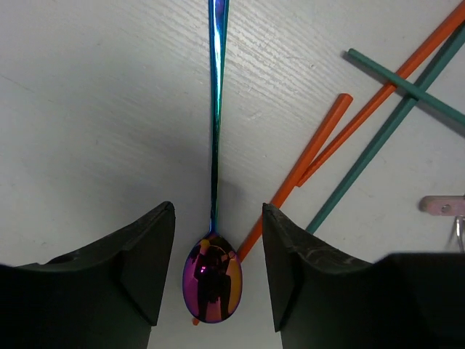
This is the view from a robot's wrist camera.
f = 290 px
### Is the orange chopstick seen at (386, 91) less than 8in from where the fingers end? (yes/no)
Yes

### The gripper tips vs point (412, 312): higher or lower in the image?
Higher

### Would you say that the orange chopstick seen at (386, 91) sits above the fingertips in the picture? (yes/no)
Yes

